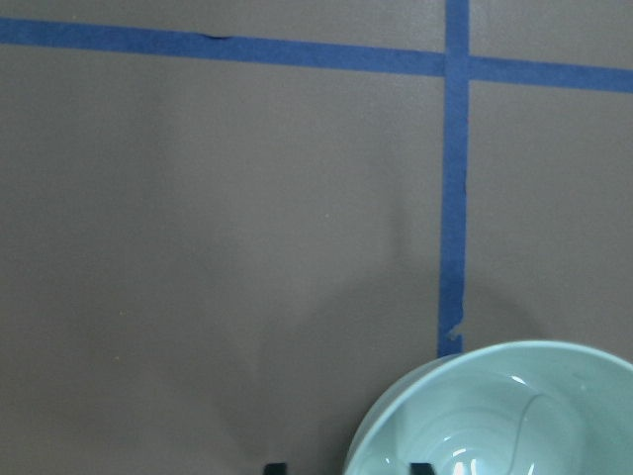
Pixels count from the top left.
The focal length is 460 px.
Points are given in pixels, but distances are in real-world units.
Going straight from the spot at pixel x=130, y=325 to the spot at pixel x=197, y=426 covers 4.5 centimeters.
The photo places the spot at pixel x=626, y=122 at a depth of 18.9 centimeters.
The spot at pixel x=278, y=124 is at a depth of 17.8 centimeters.
From the viewpoint of this photo, the spot at pixel x=446, y=178 is 18.1 centimeters away.
The spot at pixel x=13, y=337 sits 16.7 centimeters from the camera.
Along the camera's viewing axis, the spot at pixel x=130, y=325 is 17.0 centimeters out.
Measured from the camera, the spot at pixel x=197, y=426 is 17.0 centimeters away.
